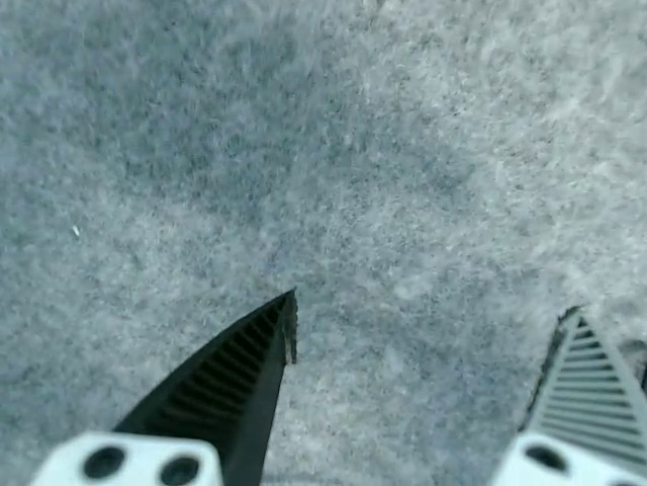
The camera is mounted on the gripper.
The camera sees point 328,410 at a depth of 17.2 cm.
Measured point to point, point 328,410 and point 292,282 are 5.0 cm apart.
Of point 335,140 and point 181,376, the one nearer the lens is point 181,376.
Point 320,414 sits 17.2 cm from the camera.
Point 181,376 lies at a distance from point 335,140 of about 11.4 cm.
